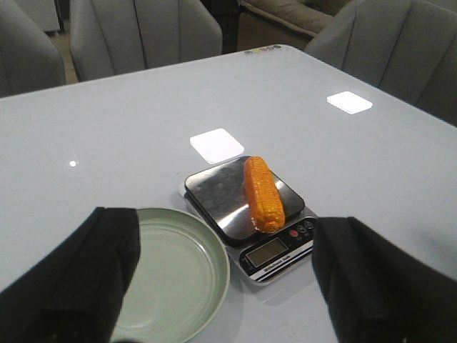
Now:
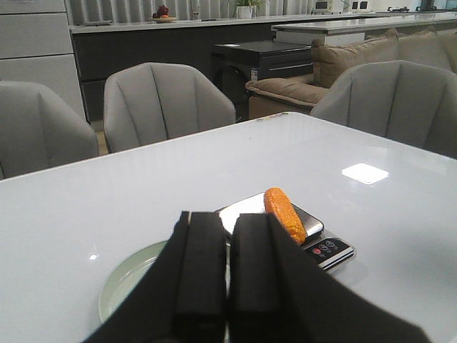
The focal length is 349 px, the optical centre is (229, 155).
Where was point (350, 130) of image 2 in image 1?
[344, 75]
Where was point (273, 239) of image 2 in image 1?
on the gripper
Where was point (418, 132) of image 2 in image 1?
[415, 82]
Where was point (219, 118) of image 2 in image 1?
[204, 43]
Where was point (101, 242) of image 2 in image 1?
[59, 201]
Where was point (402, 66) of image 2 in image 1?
[413, 5]
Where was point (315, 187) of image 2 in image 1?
[300, 148]
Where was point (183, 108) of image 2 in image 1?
[164, 27]
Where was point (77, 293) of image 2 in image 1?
[29, 265]
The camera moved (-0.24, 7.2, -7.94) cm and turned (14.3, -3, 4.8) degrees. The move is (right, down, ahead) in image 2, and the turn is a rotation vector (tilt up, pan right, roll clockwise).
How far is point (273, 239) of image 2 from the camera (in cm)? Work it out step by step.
In image 1: it moves with the camera, so can't triangulate
Depth: about 9.9 cm
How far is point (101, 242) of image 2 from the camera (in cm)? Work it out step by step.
In image 1: (59, 201)
Lens distortion: small
With the camera's turn undone = (59, 201) rotated by (-14.3, 3, -4.8) degrees = (78, 307)
Shift in y = 307 - 242 = 65 px
Pixels from centre = 307 - 155 = 152 px
Depth = (focal length * move down - pixels from centre * move ahead) / shift = (349 * 7.2 - 152 * (-7.94)) / 65 = (2512.8 - (-1206.88)) / 65 = 3719.68 / 65 = 57.2 cm
